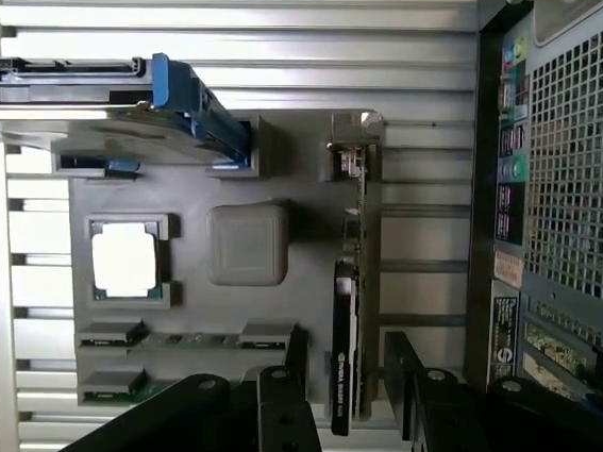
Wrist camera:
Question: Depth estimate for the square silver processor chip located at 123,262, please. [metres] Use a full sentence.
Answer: The square silver processor chip located at 123,262 sits 0.279 m from the camera.

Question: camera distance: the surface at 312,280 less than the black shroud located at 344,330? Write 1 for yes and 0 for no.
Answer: 0

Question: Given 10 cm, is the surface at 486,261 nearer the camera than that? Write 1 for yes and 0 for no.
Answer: 0

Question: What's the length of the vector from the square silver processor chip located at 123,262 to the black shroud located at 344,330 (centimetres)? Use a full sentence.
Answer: Going straight from the square silver processor chip located at 123,262 to the black shroud located at 344,330 covers 15.6 cm.

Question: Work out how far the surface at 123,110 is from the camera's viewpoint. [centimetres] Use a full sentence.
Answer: The camera sees the surface at 123,110 at a depth of 14.0 cm.

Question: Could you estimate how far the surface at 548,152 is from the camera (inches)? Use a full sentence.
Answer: The surface at 548,152 appears at a camera distance of 8.2 in.

